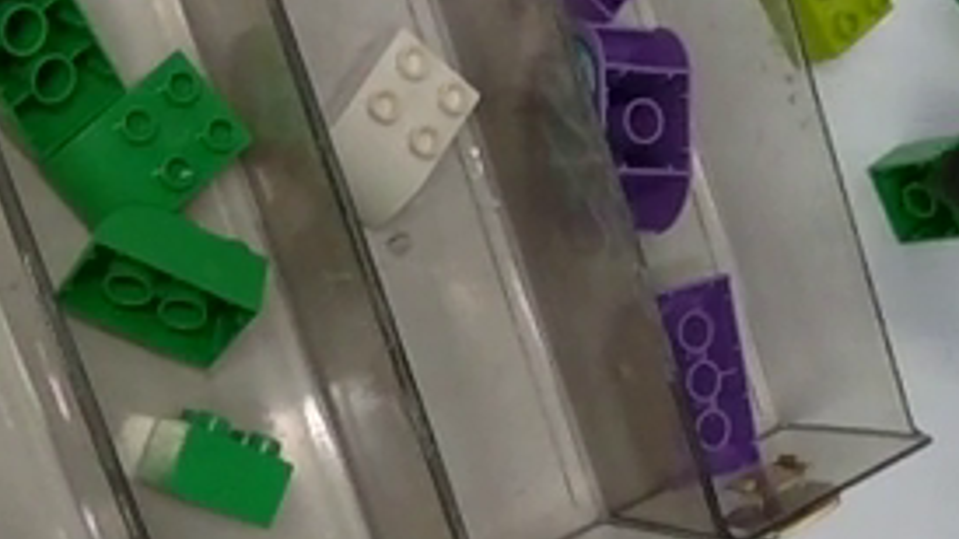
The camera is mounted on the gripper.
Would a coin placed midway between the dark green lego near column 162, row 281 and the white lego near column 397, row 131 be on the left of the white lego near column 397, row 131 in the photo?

yes

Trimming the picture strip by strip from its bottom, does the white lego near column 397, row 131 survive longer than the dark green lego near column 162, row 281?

yes

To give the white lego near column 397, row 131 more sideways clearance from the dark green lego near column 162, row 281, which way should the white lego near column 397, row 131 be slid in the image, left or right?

right

